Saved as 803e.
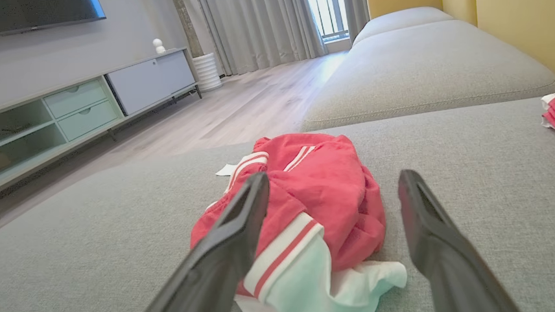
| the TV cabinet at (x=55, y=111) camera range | 211 cm |
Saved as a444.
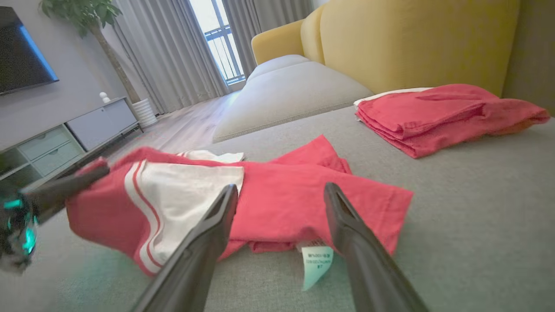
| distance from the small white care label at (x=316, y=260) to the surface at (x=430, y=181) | 15 cm |
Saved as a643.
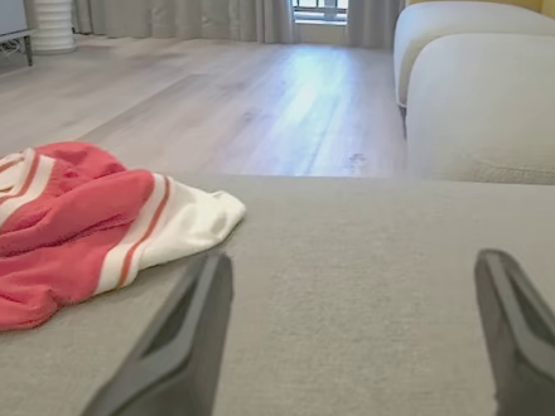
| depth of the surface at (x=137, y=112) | 224 cm |
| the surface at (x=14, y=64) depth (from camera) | 305 cm |
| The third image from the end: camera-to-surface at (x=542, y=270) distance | 17 cm |
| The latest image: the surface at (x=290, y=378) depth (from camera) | 27 cm |
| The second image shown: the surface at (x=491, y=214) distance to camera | 17 cm |
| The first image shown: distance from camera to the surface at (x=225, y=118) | 236 cm |
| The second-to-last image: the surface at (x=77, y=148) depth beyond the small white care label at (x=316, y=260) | 181 cm |
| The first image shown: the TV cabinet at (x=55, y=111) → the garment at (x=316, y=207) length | 235 cm |
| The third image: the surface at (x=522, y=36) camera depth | 159 cm |
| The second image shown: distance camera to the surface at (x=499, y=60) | 52 cm |
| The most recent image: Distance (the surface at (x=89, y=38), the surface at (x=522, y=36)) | 298 cm |
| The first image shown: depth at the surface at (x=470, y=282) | 6 cm |
